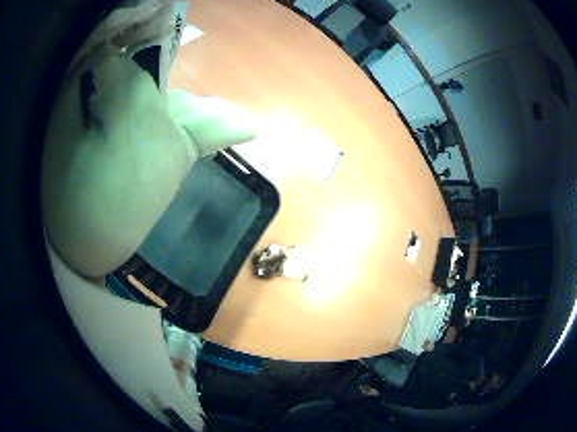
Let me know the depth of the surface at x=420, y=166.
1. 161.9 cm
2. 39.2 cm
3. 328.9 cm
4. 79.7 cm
4. 79.7 cm
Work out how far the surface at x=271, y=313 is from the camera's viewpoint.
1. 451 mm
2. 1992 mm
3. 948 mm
1. 451 mm
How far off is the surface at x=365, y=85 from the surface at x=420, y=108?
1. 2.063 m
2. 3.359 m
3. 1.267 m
1. 2.063 m
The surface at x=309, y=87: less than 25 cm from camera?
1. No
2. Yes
1. No
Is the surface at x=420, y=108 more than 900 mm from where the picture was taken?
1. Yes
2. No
1. Yes
